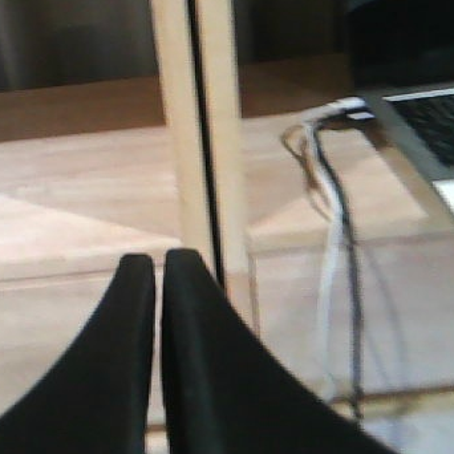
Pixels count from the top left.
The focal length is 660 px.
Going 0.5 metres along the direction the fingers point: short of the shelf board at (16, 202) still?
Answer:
No
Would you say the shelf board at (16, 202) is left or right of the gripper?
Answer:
Left.
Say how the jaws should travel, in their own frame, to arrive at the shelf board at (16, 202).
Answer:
0.099 metres to the left, 0.154 metres down, 0.332 metres forward.
